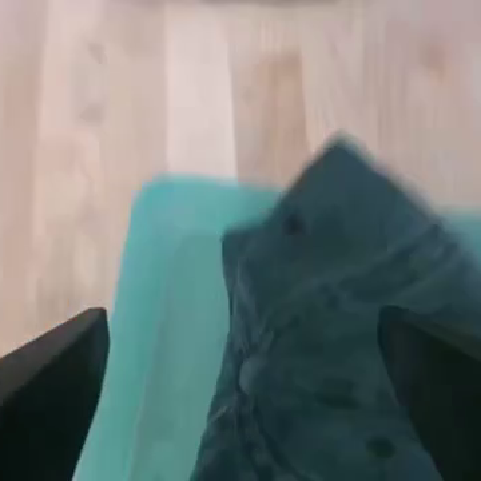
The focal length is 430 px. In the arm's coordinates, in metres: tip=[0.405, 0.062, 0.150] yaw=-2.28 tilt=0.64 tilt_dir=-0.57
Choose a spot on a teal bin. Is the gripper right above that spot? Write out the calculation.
Teal bin: pixel (170, 269)
Going straight down, the gripper lands at: (244, 349)
Offset right in the image ≈ -0.046 m
Offset up in the image ≈ 0.050 m
Image right, in the arm's axes = (cos(yaw), sin(yaw)) = (cos(-2.28), sin(-2.28)) = (-0.651, -0.759)
Image up, in the arm's axes = (-sin(yaw), cos(yaw)) = (0.759, -0.651)
Move = offset right × image right + offset up × image up = -0.046 × (-0.651, -0.759) + 0.050 × (0.759, -0.651) = (0.068, 0.002) m
Goal = tip + move = (0.405, 0.062) + (0.068, 0.002) = (0.473, 0.064) m
Length of the move = √(0.068² + 0.002²) = 0.068 m
Lined up (within 0.02 m)? 0.068 ≥ 0.02, so no
